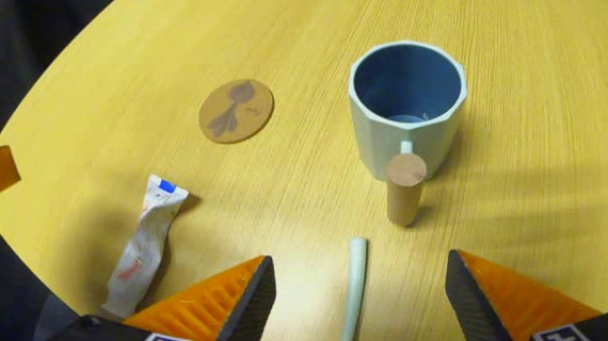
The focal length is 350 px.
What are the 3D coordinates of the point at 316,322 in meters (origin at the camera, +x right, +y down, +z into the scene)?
(0.004, 0.124, 0.223)

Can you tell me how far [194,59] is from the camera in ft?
1.260

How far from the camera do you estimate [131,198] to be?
30.5 centimetres

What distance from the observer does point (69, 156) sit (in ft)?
1.152

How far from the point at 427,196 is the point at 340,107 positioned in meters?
0.123

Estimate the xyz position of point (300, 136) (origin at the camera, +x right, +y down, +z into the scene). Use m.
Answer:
(-0.003, -0.033, 0.302)

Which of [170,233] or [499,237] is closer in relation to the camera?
[499,237]

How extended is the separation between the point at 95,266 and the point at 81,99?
0.263 meters

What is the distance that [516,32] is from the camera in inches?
11.77

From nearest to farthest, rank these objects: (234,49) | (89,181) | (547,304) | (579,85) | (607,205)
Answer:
(547,304)
(607,205)
(579,85)
(89,181)
(234,49)

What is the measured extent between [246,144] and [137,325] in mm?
233

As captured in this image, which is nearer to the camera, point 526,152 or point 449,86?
point 449,86

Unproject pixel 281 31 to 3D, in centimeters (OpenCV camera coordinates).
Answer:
(-3.2, -18.6, 37.9)

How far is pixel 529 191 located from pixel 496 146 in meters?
0.052

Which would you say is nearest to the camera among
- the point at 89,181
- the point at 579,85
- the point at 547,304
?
the point at 547,304

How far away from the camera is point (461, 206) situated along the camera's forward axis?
0.237 meters

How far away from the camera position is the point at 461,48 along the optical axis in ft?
1.008

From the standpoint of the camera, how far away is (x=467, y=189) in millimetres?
241

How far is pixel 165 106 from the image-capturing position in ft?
1.164

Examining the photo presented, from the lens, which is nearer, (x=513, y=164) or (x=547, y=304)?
(x=547, y=304)

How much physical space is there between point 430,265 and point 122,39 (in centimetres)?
52.7

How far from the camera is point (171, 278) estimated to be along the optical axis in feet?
0.854

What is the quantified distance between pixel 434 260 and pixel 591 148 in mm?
179
